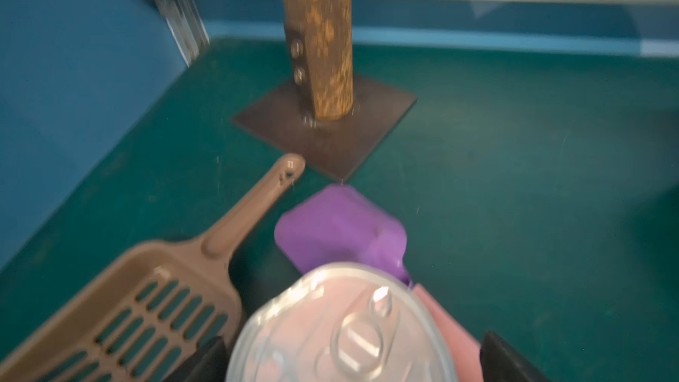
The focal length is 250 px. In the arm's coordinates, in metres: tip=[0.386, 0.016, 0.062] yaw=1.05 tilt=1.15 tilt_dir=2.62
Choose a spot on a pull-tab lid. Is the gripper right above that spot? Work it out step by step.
Pull-tab lid: at (343, 342)
Where the gripper would land: (352, 334)
Error right in the image: about -0.004 m
Error up in the image: about -0.003 m
Image right, in the arm's axes = (cos(yaw), sin(yaw)) = (cos(1.05), sin(1.05)) = (0.498, 0.867)
Image up, in the arm's axes = (-sin(yaw), cos(yaw)) = (-0.867, 0.498)
Move = error right * image right + error up * image up = -0.004 * (0.498, 0.867) + (-0.003) * (-0.867, 0.498) = (0.001, -0.005) m
Target = tip + move = (0.386, 0.016) + (0.001, -0.005) = (0.387, 0.011) m
Length of the move = sqrt(0.001^2 + (-0.005)^2) = 0.005 m
Lined up (within 0.02 m)? 0.005 < 0.02, so yes
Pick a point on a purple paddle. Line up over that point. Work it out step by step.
Purple paddle: at (338, 231)
Where the gripper would land: (352, 334)
Error right in the image: about -0.009 m
Error up in the image: about 0.060 m
Image right, in the arm's axes = (cos(yaw), sin(yaw)) = (cos(1.05), sin(1.05)) = (0.498, 0.867)
Image up, in the arm's axes = (-sin(yaw), cos(yaw)) = (-0.867, 0.498)
Move = error right * image right + error up * image up = -0.009 * (0.498, 0.867) + 0.060 * (-0.867, 0.498) = (-0.057, 0.022) m
Target = tip + move = (0.386, 0.016) + (-0.057, 0.022) = (0.329, 0.038) m
Length of the move = sqrt((-0.057)^2 + 0.022^2) = 0.061 m
Lined up already (within 0.02 m)? 0.061 >= 0.02, so no
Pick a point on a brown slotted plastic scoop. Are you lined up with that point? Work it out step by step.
Brown slotted plastic scoop: at (122, 322)
Where the gripper would land: (352, 334)
Error right in the image: about -0.133 m
Error up in the image: about 0.016 m
Image right, in the arm's axes = (cos(yaw), sin(yaw)) = (cos(1.05), sin(1.05)) = (0.498, 0.867)
Image up, in the arm's axes = (-sin(yaw), cos(yaw)) = (-0.867, 0.498)
Move = error right * image right + error up * image up = -0.133 * (0.498, 0.867) + 0.016 * (-0.867, 0.498) = (-0.080, -0.107) m
Target = tip + move = (0.386, 0.016) + (-0.080, -0.107) = (0.306, -0.091) m
Length of the move = sqrt((-0.080)^2 + (-0.107)^2) = 0.134 m
Lined up (within 0.02 m)? 0.134 >= 0.02, so no
